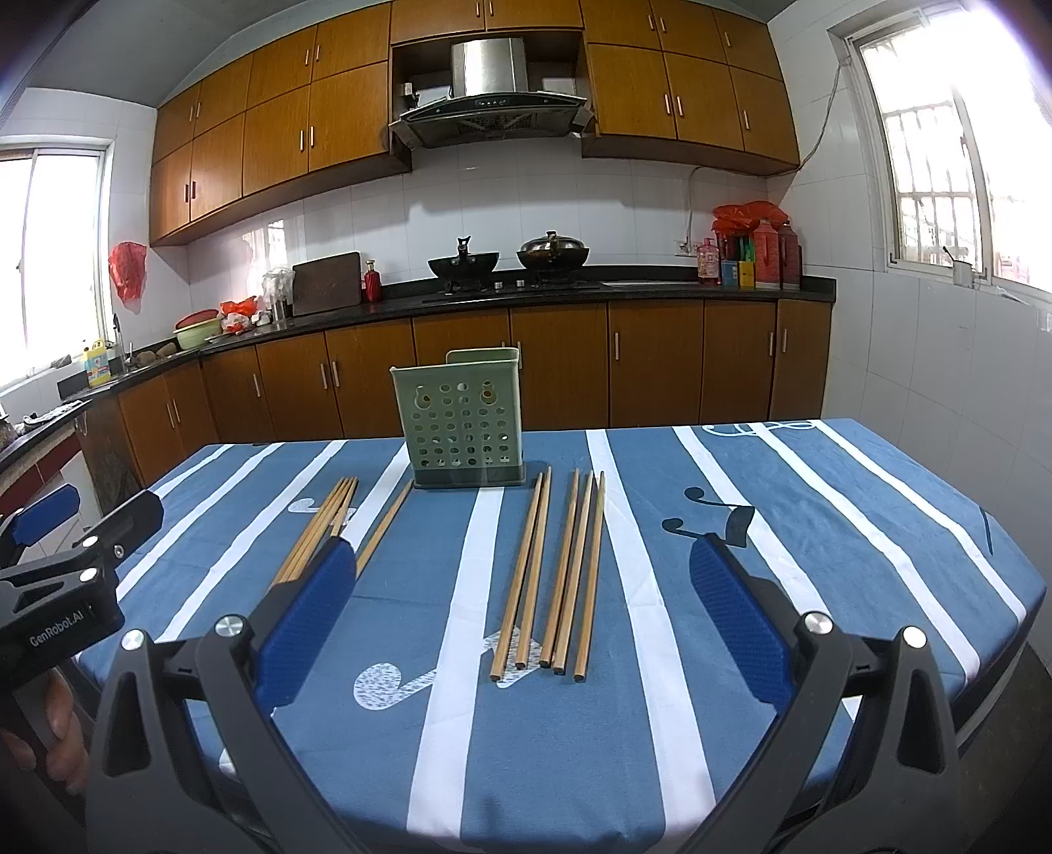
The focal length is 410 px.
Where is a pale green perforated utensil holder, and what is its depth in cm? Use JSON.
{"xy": [461, 416], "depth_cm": 41.5}
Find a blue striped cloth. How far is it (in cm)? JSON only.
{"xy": [429, 754], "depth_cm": 16.4}
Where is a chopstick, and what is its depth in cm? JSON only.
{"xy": [600, 499], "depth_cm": 39.8}
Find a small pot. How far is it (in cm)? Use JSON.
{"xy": [553, 253], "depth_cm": 156.1}
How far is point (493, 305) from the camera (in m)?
1.456
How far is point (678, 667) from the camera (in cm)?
21.0
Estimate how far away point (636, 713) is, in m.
0.185
